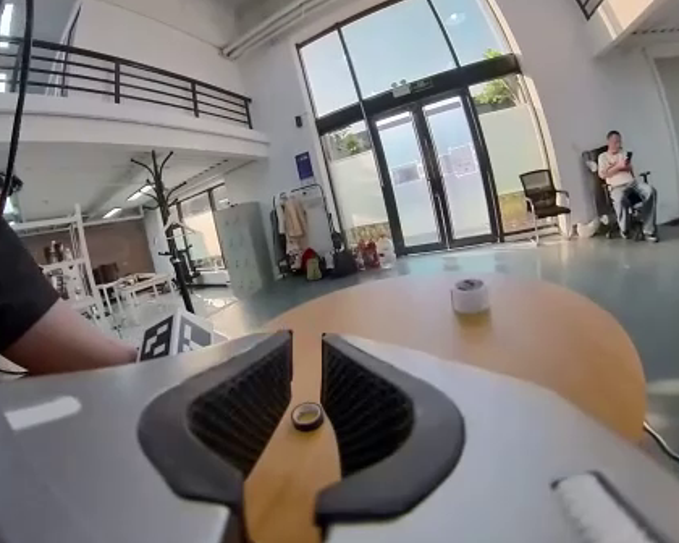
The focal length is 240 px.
Along the camera's viewing axis, the small roll at (309, 417) is 0.43 meters out.
In this photo, of the white roll at (472, 293) and the spot at pixel (468, 262), the more distant one is the spot at pixel (468, 262).
The distance from the camera to the spot at pixel (466, 128) is 3.15 meters.
Comparing the spot at pixel (346, 191) and the spot at pixel (204, 251), the more distant object is the spot at pixel (204, 251).
